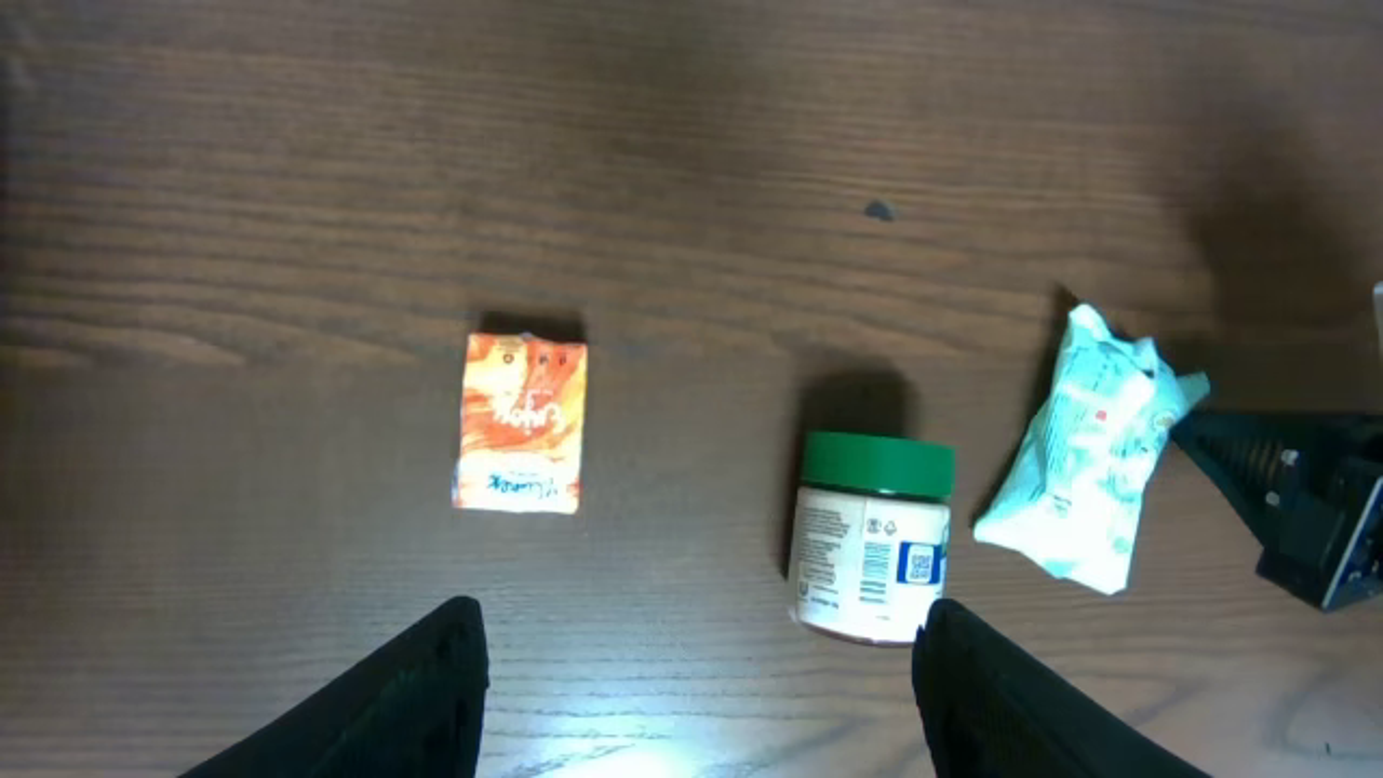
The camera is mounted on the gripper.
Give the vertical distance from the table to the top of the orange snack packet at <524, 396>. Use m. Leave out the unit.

0.029

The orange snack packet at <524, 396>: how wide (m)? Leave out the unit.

0.050

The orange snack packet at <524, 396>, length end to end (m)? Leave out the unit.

0.074

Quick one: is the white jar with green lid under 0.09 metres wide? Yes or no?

yes

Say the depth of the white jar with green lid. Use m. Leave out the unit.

0.283

